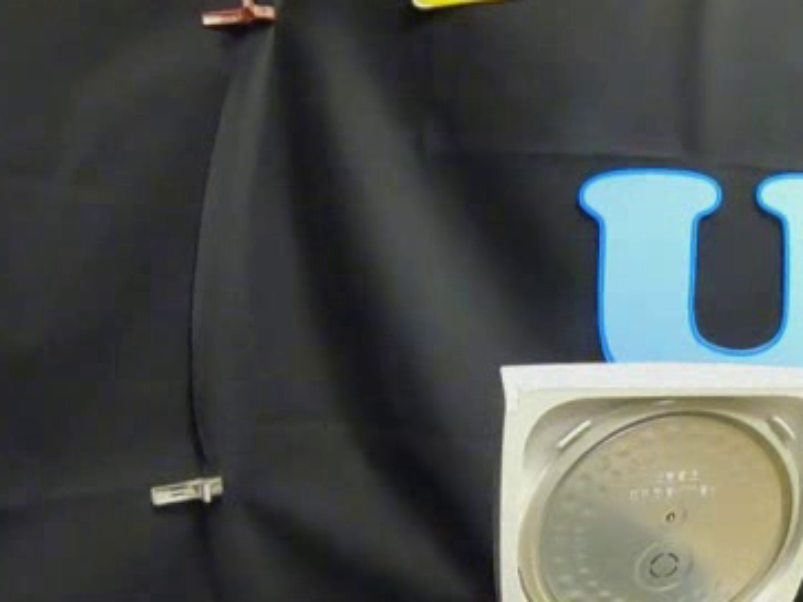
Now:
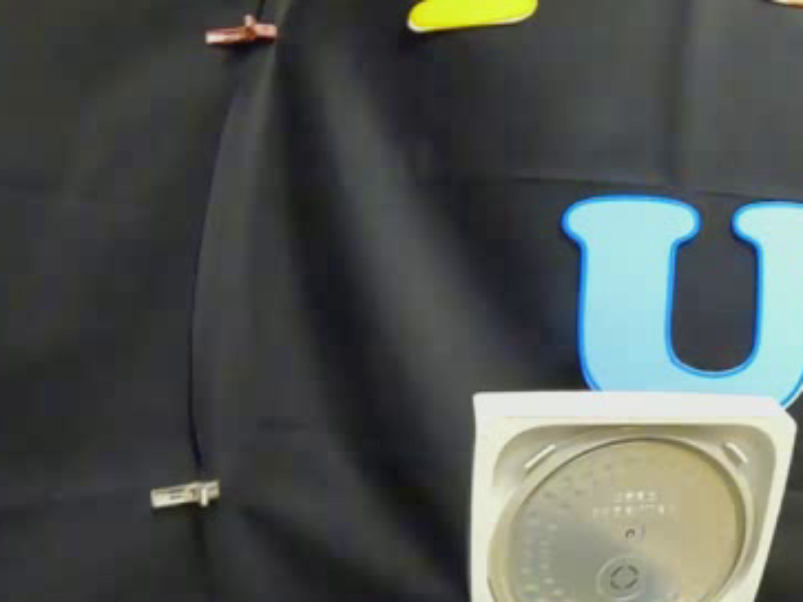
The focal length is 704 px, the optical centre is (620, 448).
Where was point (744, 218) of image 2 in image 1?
[768, 190]
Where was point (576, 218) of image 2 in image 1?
[593, 192]
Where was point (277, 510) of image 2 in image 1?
[283, 505]
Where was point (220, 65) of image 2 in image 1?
[217, 46]
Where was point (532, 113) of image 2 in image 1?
[543, 88]
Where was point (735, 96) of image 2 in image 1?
[754, 67]
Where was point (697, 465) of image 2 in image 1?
[742, 441]
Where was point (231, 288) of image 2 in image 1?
[232, 275]
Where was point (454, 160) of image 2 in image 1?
[463, 137]
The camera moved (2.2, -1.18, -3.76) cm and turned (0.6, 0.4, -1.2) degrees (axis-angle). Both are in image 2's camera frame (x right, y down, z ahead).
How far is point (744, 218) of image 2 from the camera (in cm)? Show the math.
In image 1: (768, 190)
Lens distortion: too large to triangulate
Depth ≈ 77.2 cm
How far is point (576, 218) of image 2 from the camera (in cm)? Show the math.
In image 1: (593, 192)
Lens distortion: too large to triangulate
Depth ≈ 79.6 cm
